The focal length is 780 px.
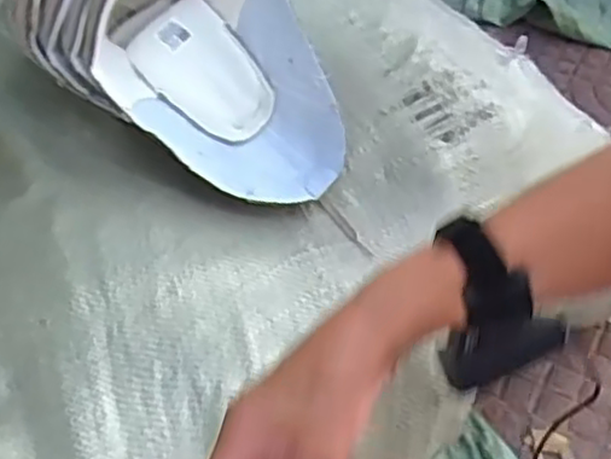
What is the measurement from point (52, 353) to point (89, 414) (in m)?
0.06

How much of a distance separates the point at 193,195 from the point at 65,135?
0.426 ft

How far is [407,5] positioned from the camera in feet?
2.73

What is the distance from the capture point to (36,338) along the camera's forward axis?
0.58 meters

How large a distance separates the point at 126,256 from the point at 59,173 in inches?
3.96

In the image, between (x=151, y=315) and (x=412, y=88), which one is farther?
(x=412, y=88)

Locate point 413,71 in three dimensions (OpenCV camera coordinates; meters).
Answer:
(0.105, -0.153, 0.747)

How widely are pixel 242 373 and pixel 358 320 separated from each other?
209 mm

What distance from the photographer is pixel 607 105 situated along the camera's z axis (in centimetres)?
135.2

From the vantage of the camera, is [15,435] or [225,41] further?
[225,41]

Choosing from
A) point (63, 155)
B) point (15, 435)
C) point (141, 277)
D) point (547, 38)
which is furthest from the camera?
point (547, 38)

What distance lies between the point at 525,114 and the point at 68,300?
1.523 ft

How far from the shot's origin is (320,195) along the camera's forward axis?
665 millimetres

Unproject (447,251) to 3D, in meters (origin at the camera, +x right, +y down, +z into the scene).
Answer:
(0.072, 0.011, 0.392)

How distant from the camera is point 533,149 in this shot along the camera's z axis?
74.0cm

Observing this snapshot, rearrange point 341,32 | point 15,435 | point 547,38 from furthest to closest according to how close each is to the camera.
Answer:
point 547,38
point 341,32
point 15,435

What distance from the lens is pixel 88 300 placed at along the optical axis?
59.3 centimetres

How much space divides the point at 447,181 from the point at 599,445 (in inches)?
16.24

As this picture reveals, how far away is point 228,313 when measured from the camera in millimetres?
604

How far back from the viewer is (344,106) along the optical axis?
717 millimetres

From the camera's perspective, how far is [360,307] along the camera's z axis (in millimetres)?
393

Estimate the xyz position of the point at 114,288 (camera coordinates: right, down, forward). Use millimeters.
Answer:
(-145, 44, 600)
